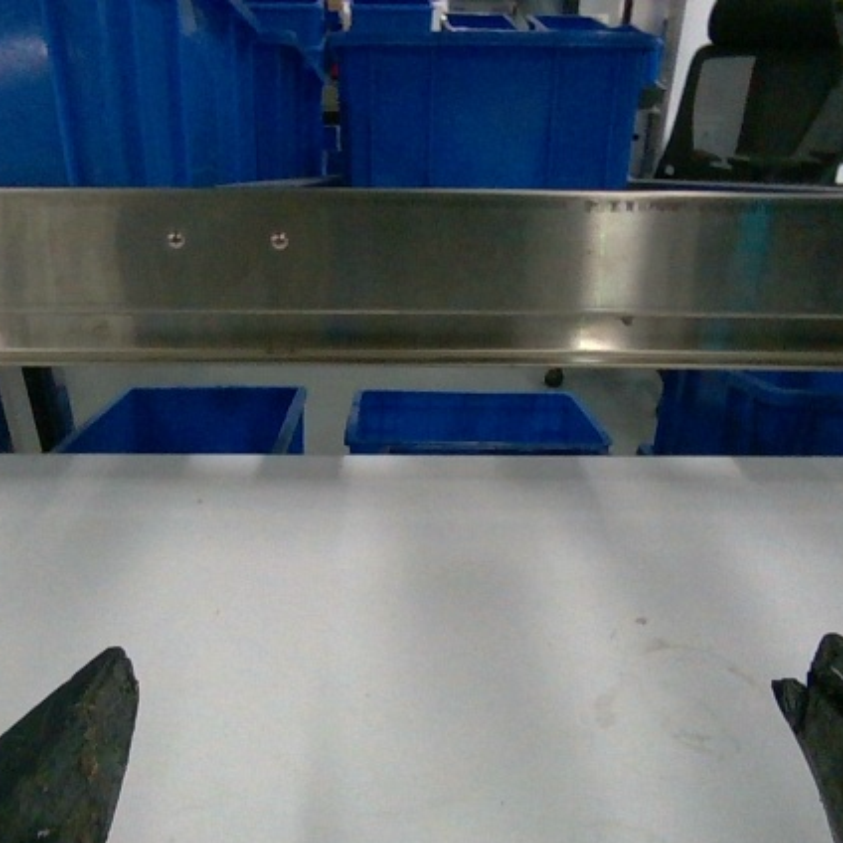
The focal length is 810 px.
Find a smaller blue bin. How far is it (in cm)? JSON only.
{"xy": [390, 422], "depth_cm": 153.9}
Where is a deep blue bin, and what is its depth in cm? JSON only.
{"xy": [448, 80], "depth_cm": 88.4}
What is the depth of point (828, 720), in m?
0.10
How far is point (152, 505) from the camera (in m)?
0.50
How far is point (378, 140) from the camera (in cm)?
90.7
